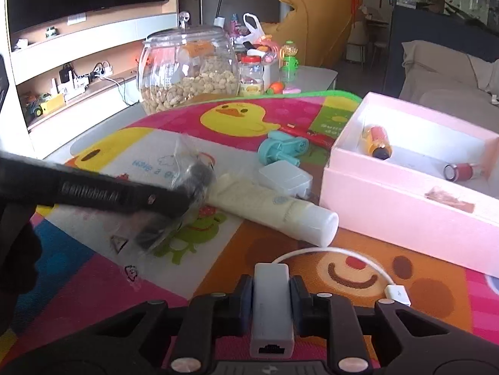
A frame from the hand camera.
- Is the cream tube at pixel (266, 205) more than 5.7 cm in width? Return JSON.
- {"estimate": false}
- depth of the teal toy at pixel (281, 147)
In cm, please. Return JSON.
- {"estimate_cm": 29.6}
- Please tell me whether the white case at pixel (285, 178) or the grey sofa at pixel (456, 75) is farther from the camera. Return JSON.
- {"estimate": "grey sofa"}
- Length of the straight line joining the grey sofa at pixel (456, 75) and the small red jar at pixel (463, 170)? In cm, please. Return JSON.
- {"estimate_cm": 178.7}
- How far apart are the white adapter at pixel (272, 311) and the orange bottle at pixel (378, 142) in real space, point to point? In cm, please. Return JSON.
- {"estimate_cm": 26.3}
